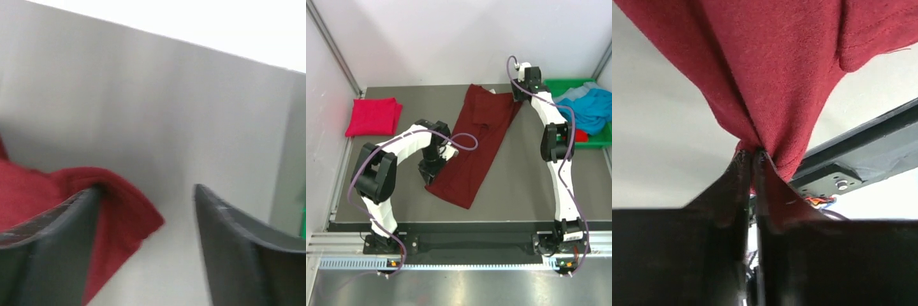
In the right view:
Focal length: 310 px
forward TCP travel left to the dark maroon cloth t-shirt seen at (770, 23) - 3.3 centimeters
